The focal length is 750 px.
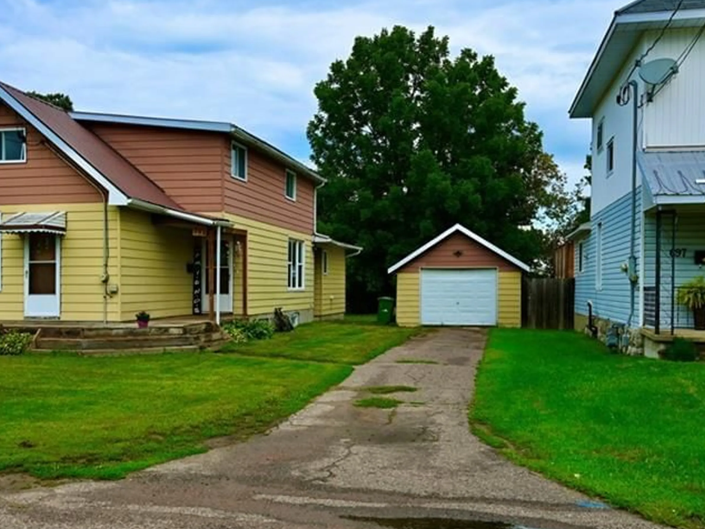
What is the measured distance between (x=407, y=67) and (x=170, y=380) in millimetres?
32310

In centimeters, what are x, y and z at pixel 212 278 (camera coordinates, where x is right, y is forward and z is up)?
(-336, 1785, -34)

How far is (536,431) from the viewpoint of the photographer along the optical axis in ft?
28.2

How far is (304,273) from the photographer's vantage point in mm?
26631

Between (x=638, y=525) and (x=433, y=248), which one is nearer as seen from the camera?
(x=638, y=525)

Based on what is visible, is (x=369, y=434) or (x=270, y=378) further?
(x=270, y=378)

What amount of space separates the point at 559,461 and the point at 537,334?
16.3m

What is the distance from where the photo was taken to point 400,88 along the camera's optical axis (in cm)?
4051

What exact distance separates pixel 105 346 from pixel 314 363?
4.42m

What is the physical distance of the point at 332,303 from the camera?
3067 centimetres

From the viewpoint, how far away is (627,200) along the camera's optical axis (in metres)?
17.2

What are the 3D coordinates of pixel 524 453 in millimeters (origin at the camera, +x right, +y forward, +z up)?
(1740, 7671, -1924)

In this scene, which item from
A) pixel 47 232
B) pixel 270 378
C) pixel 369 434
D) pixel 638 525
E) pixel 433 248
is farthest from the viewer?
pixel 433 248

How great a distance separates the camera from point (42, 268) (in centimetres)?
1688

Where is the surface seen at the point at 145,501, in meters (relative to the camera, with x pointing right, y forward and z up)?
(-1.62, 5.72, -1.85)

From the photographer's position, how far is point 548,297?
26.4 m

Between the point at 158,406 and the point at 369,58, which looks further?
the point at 369,58

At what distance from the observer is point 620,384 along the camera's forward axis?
11.3 m

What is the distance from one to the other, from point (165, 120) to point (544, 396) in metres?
12.6

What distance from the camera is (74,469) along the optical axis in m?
6.59

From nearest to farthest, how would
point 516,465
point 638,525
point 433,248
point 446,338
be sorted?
point 638,525 < point 516,465 < point 446,338 < point 433,248

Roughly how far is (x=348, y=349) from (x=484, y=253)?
10614 millimetres

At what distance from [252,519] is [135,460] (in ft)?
7.18
